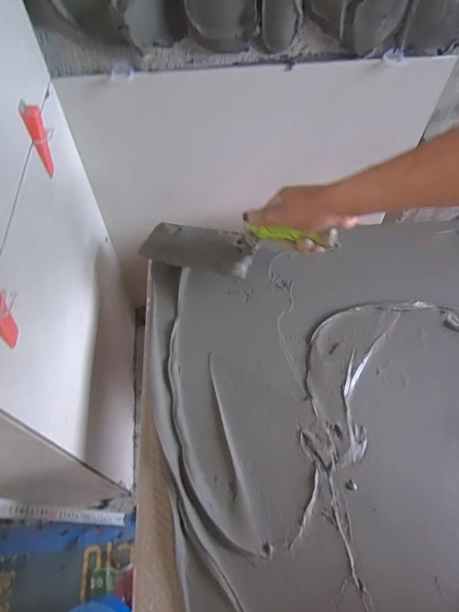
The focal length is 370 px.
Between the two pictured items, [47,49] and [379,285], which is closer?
[47,49]

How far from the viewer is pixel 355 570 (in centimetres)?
38.4

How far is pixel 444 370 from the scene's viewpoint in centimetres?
50.9

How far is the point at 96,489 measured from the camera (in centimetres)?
71.3

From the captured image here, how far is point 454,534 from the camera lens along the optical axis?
0.400 metres

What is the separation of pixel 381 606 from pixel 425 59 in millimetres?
706

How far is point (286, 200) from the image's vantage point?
1.506 feet

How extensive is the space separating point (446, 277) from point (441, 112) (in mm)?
297

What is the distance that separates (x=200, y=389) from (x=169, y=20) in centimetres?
48.6

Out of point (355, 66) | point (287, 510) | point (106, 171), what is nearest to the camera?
point (287, 510)

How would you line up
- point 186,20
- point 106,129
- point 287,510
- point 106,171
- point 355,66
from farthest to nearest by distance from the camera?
1. point 106,171
2. point 106,129
3. point 355,66
4. point 186,20
5. point 287,510

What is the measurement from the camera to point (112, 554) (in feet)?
2.271

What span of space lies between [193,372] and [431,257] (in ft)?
1.477

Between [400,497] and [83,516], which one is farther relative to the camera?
[83,516]

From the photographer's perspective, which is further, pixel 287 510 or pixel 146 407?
pixel 146 407

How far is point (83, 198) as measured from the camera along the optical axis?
0.617m

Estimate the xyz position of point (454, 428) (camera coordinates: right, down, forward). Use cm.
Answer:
(28.1, 15.3, 46.1)

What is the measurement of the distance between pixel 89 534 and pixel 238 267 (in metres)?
0.576

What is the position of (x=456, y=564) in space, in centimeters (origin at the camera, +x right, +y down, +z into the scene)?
(23.6, 27.0, 38.4)

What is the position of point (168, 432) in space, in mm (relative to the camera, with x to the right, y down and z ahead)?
(-76, 157, 459)

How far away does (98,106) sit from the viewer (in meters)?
0.567

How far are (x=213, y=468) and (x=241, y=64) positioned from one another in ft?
1.824

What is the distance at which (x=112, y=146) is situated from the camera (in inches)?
25.04
